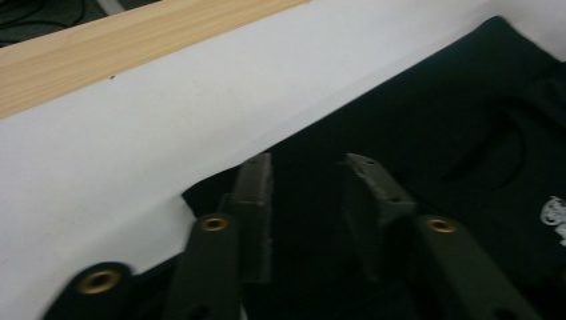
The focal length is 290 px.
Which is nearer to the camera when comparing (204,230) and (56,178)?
(204,230)

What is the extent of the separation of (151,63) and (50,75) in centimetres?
8.9

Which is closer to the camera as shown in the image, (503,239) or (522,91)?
(503,239)

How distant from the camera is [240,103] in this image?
0.221 meters

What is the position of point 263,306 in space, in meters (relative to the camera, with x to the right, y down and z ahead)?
(-0.010, 0.078, 0.154)

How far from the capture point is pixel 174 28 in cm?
28.1

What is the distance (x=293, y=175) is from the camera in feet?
0.635

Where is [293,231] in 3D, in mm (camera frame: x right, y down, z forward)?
(6, 43, 176)

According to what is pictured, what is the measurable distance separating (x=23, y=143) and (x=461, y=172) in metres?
0.299

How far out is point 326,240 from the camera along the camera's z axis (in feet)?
0.575

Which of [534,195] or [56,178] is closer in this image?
[56,178]

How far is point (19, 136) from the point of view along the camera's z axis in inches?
7.29

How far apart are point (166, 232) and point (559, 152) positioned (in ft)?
0.999

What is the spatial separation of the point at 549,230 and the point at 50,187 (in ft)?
1.071

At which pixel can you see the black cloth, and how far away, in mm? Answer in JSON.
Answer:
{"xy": [433, 114], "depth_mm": 237}

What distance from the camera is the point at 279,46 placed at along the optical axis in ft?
0.844

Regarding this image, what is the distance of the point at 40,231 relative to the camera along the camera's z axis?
161 mm

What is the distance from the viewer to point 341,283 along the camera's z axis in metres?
0.164
